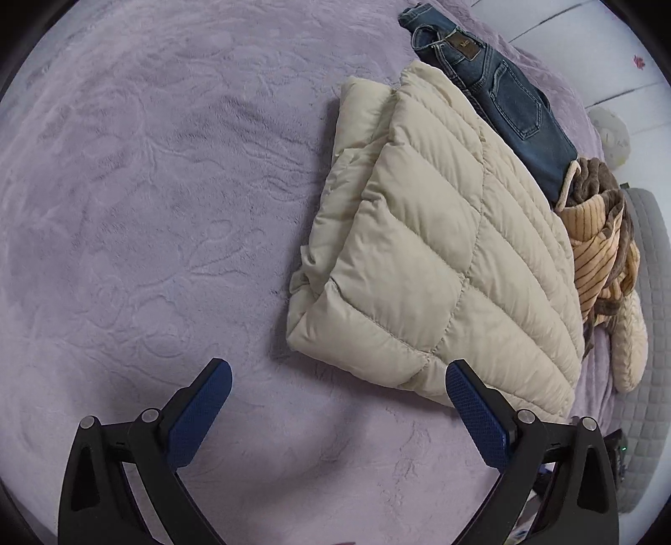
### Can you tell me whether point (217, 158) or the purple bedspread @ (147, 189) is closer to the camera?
The purple bedspread @ (147, 189) is in front.

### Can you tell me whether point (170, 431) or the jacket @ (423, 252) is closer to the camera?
Point (170, 431) is in front.

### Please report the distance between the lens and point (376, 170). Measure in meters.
I'd say 0.124 meters.

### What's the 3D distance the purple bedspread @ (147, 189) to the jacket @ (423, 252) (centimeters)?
Approximately 16.1 centimeters.

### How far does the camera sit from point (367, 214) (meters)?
Maybe 0.120 meters.

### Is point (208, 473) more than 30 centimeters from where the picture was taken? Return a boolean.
false

